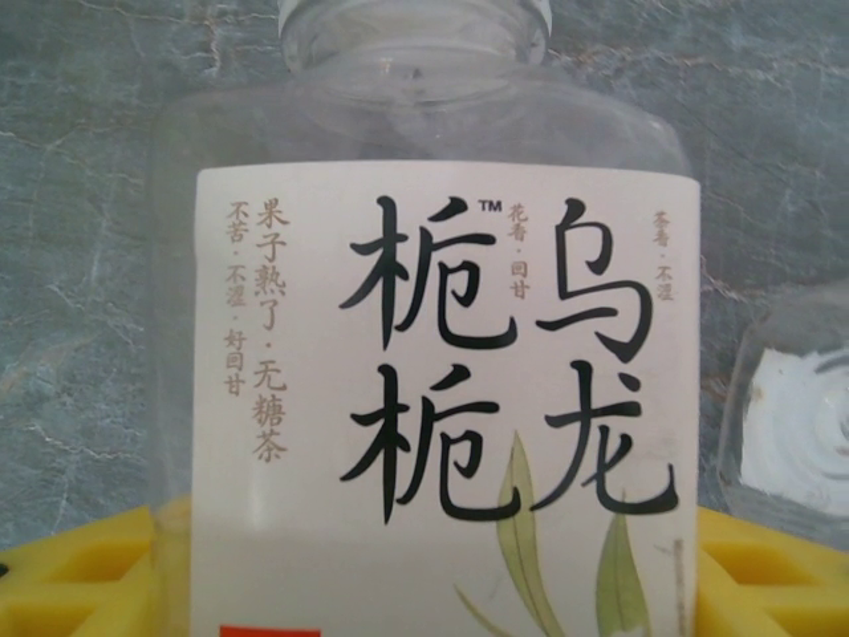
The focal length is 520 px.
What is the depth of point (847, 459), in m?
0.11
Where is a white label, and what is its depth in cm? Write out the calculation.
Location: (446, 352)
Edges: (195, 399), (697, 399)
Apparent size = 697 - 195 = 502 px
Real size ≈ 5.8 cm
Distance = focal length × real size / apparent size = 520 × 5.8 / 502 = 6.0 cm
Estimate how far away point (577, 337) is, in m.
0.06
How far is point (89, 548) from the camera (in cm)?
7.1
